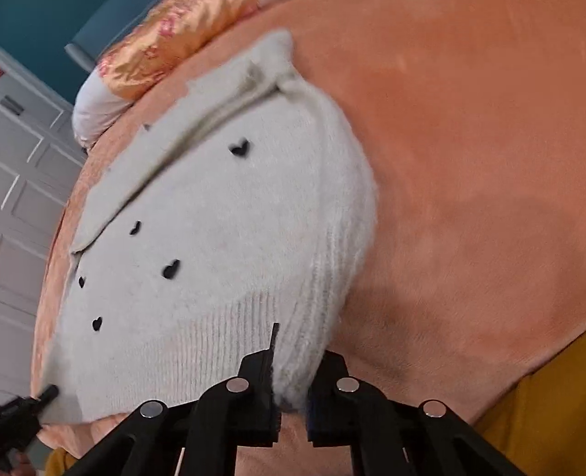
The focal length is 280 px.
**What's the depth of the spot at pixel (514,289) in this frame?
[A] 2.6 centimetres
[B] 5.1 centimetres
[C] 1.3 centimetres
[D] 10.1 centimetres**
[D]

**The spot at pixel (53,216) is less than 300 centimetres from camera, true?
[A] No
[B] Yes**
[B]

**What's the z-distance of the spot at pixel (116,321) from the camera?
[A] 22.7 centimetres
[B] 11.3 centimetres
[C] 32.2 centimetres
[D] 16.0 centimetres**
[A]

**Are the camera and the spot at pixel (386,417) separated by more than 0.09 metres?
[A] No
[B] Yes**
[A]

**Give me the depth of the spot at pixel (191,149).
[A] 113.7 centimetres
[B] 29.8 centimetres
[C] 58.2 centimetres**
[B]

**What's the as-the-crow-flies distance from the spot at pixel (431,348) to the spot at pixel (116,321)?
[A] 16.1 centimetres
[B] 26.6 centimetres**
[B]

